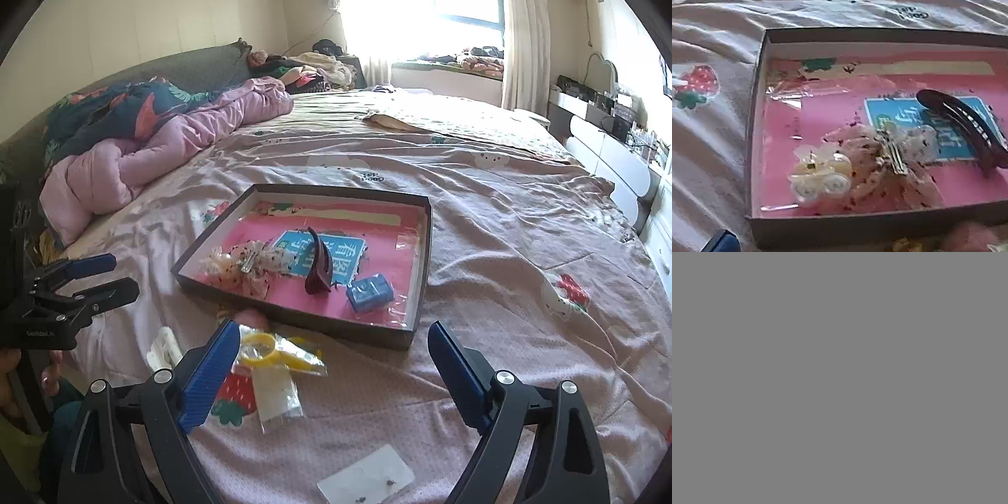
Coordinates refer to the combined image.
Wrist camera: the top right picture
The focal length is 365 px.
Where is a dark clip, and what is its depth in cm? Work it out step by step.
Pixel: (968, 125)
Opposite edges: (931, 88), (1005, 168)
Size in the image = sqrt((1005 - 931)**2 + (168 - 88)**2) = 109 px
Real size ~ 9.5 cm
Distance from the camera = focal length * real size / size in the image = 365 * 9.5 / 109 = 31.8 cm
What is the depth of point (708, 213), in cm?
22.6
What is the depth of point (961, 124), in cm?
31.0
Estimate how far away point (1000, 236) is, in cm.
25.1
